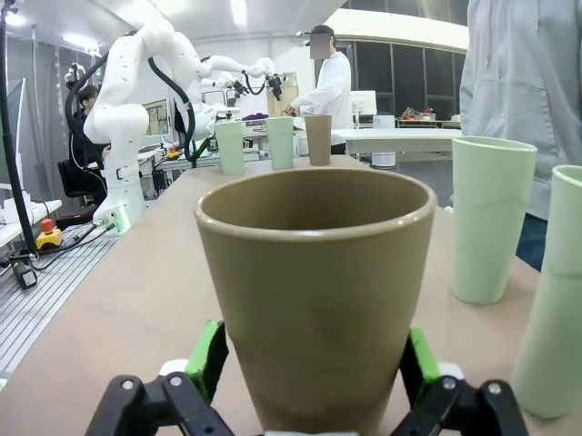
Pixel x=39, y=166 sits 301.0 centimeters from the camera.
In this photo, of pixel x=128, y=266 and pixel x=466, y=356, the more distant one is pixel x=128, y=266.
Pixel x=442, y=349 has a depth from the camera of 21.2 centimeters.
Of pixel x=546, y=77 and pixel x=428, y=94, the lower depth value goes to pixel x=546, y=77.
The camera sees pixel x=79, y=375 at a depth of 24.7 centimeters.
